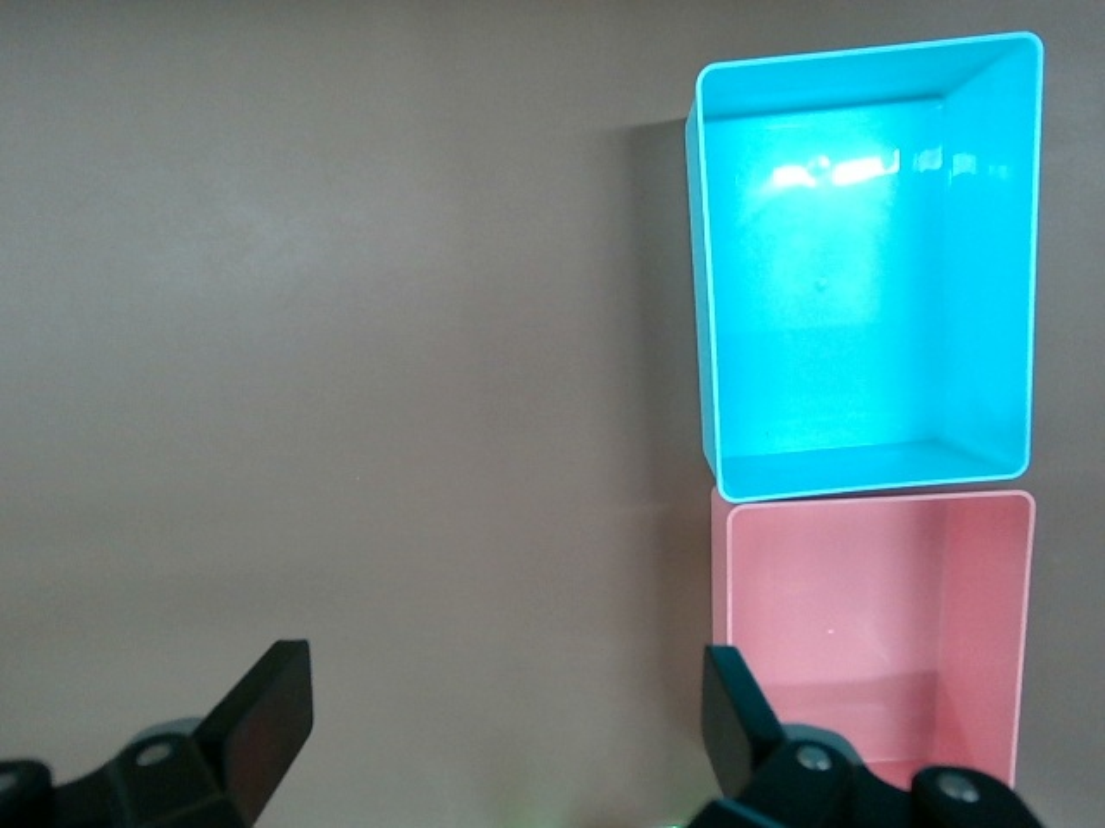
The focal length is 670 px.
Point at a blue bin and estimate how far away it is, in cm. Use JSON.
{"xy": [865, 180], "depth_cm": 57.1}
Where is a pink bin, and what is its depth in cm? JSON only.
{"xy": [872, 611], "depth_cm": 63.6}
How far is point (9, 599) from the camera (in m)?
0.646
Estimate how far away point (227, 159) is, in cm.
57.4
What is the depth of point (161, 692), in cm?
66.2
